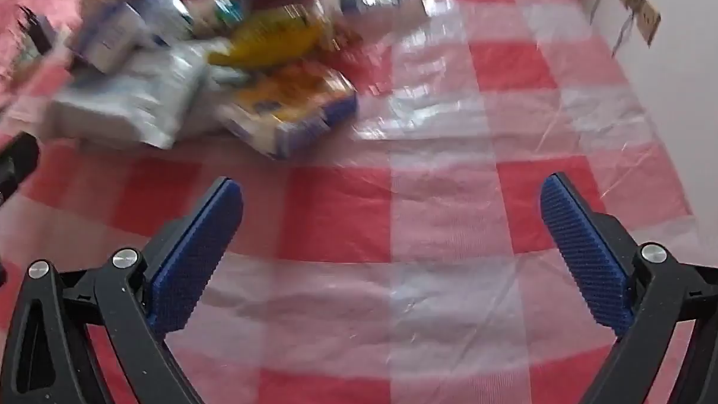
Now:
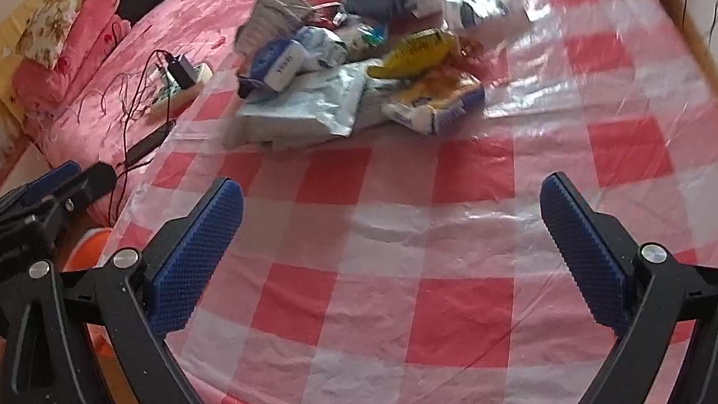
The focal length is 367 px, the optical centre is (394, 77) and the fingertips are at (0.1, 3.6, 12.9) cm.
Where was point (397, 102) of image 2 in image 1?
[236, 106]
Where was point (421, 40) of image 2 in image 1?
[280, 23]
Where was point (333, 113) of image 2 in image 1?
[151, 111]
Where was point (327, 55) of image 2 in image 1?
[164, 29]
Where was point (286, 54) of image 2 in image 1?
[117, 23]
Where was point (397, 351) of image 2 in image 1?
out of view
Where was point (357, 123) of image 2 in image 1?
[184, 128]
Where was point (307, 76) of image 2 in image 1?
[139, 54]
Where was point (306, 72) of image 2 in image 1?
[141, 49]
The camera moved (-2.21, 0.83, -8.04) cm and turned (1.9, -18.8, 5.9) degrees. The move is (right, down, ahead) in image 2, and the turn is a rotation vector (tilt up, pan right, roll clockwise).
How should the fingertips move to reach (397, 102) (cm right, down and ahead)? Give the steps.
Match in image 1: (236, 106)
Lens distortion: too large to triangulate
Depth ≈ 28.8 cm
Right of the camera = (x - centre x) * depth / focal length = (397 - 394) * 28.8 / 367 = 0.2 cm
Down from the camera = (y - centre y) * depth / focal length = (102 - 77) * 28.8 / 367 = 2.0 cm
From the fingertips = (right, down, depth) - fingertips = (0.2, 2.0, 28.8) - (0.1, 3.6, 12.9) = (0.1, -1.6, 15.9) cm
Is that point where the fingertips would close? no
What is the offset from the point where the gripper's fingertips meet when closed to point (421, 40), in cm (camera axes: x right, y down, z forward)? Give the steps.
Match in image 1: (280, 23)
Lens distortion: too large to triangulate
Depth ≈ 31.6 cm
Right of the camera = (x - centre x) * depth / focal length = (421 - 394) * 31.6 / 367 = 2.3 cm
Down from the camera = (y - centre y) * depth / focal length = (40 - 77) * 31.6 / 367 = -3.2 cm
From the fingertips = (right, down, depth) - fingertips = (2.3, -3.2, 31.6) - (0.1, 3.6, 12.9) = (2.2, -6.8, 18.7) cm
Is that point where the fingertips would close? no
